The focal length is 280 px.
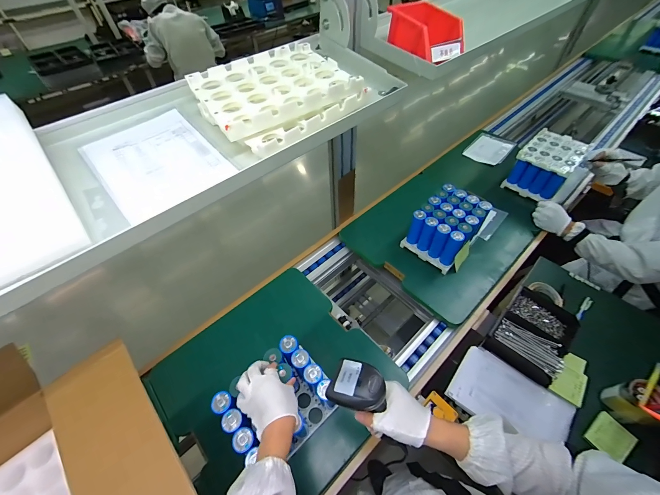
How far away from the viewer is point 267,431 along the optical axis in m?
0.467

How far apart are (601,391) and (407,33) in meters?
0.972

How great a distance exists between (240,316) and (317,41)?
0.764 metres

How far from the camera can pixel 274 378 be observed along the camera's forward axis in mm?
534

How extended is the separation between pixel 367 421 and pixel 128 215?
44.6cm

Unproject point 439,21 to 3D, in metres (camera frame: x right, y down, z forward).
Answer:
(0.241, -0.498, 0.620)

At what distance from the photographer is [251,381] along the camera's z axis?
531mm

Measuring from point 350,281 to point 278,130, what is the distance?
40.60 inches

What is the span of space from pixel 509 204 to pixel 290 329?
954 millimetres

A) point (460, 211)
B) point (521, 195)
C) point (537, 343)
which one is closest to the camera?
point (537, 343)

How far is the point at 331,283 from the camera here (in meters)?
1.408

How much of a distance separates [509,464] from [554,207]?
2.806ft

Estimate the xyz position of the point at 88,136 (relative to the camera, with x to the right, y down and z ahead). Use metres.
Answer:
(-0.366, -0.168, 0.426)

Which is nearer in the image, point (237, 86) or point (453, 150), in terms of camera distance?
point (237, 86)

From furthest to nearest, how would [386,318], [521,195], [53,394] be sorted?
[386,318] > [521,195] > [53,394]

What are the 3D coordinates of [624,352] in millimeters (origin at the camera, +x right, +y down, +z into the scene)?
(891, 318, 853)

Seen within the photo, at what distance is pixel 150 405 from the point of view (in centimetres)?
49.1

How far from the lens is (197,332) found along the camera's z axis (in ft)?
2.791

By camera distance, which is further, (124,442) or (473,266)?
(473,266)

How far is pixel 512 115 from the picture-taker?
5.441 ft

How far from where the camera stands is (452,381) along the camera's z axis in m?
0.736

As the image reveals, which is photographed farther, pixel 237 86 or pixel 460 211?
pixel 460 211

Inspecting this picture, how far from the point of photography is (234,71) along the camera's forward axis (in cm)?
49.1
